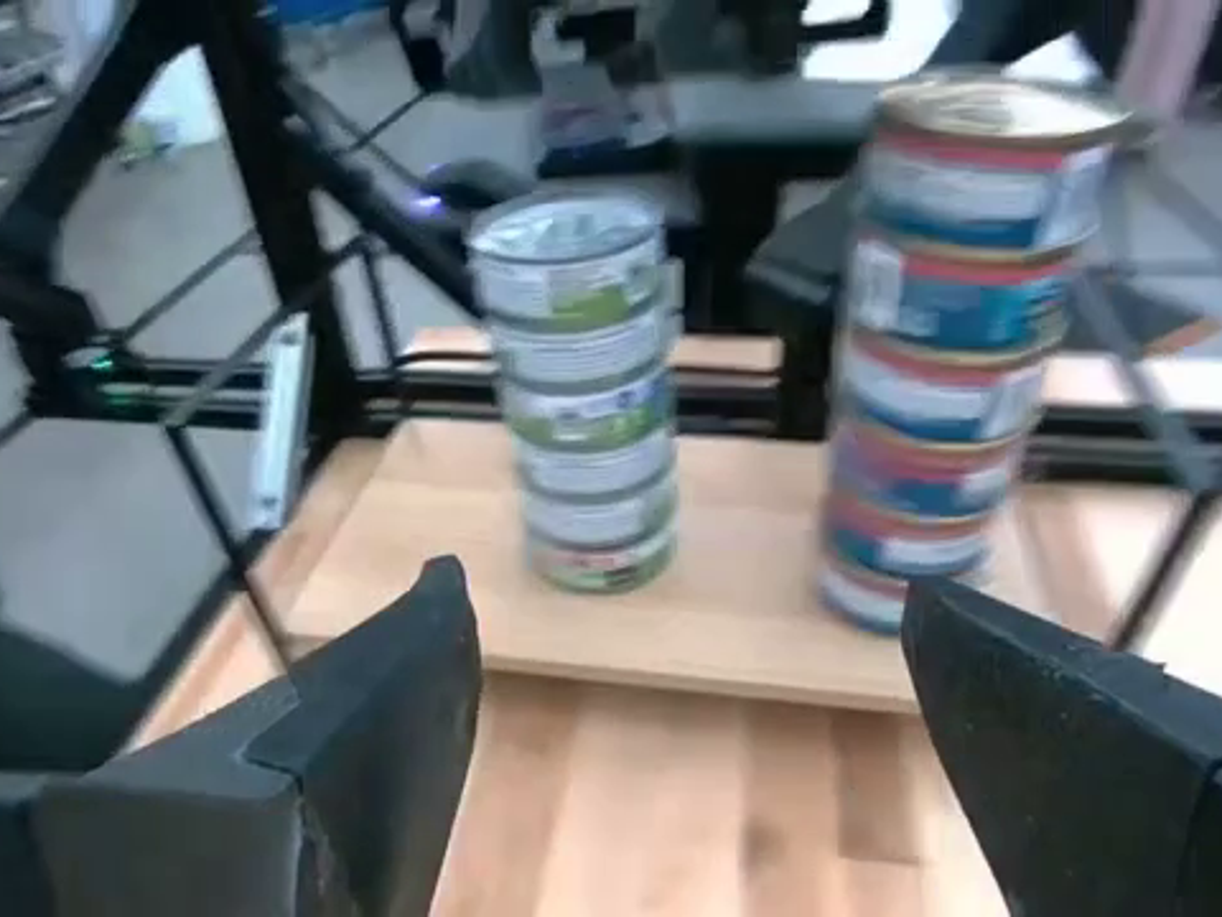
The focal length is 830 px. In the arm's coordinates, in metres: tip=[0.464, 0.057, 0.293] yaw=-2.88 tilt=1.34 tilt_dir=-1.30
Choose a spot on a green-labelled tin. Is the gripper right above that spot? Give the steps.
Green-labelled tin: pixel (594, 421)
Where the gripper would land: below the picture
Offset right in the picture ≈ -0.029 m
Offset up in the picture ≈ 0.241 m
Picture right, in the arm's axes = (cos(yaw), sin(yaw)) = (cos(-2.88), sin(-2.88)) = (-0.966, -0.259)
Picture up, in the arm's axes = (-sin(yaw), cos(yaw)) = (0.259, -0.966)
Move = offset right * picture right + offset up * picture up = -0.029 * (-0.966, -0.259) + 0.241 * (0.259, -0.966) = (0.090, -0.225) m
Goal = tip + move = (0.464, 0.057) + (0.090, -0.225) = (0.554, -0.168) m
Length of the move = sqrt(0.090^2 + (-0.225)^2) = 0.242 m
Lined up (within 0.02 m)? 0.242 >= 0.02, so no
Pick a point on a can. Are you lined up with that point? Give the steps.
Can: pixel (566, 250)
Where the gripper would land: below the picture
Offset right in the picture ≈ -0.036 m
Offset up in the picture ≈ 0.244 m
Picture right, in the arm's axes = (cos(yaw), sin(yaw)) = (cos(-2.88), sin(-2.88)) = (-0.966, -0.259)
Picture up, in the arm's axes = (-sin(yaw), cos(yaw)) = (0.259, -0.966)
Move = offset right * picture right + offset up * picture up = -0.036 * (-0.966, -0.259) + 0.244 * (0.259, -0.966) = (0.098, -0.226) m
Goal = tip + move = (0.464, 0.057) + (0.098, -0.226) = (0.562, -0.169) m
Length of the move = sqrt(0.098^2 + (-0.226)^2) = 0.246 m
Lined up (within 0.02 m)? 0.246 >= 0.02, so no
